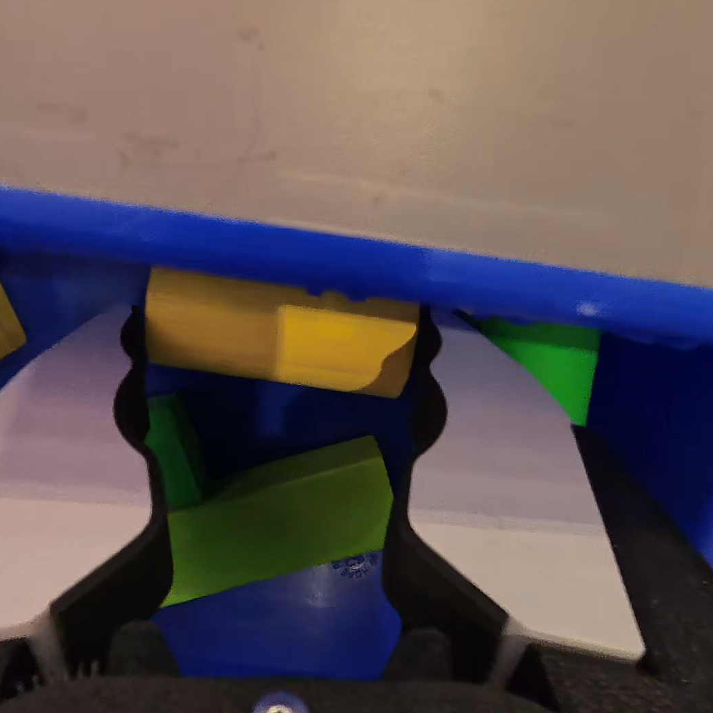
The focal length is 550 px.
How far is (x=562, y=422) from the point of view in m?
0.097

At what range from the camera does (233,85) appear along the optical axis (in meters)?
0.132

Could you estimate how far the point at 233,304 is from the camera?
0.384 ft

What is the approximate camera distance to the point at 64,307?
0.141m

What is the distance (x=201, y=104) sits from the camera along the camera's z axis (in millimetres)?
133

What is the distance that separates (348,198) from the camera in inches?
5.70

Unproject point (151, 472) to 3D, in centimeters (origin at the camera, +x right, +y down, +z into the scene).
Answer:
(-3.0, 1.7, 7.7)

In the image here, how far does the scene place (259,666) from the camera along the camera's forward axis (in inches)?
7.39

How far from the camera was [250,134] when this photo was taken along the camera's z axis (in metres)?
0.137

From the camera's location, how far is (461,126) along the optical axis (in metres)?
0.143
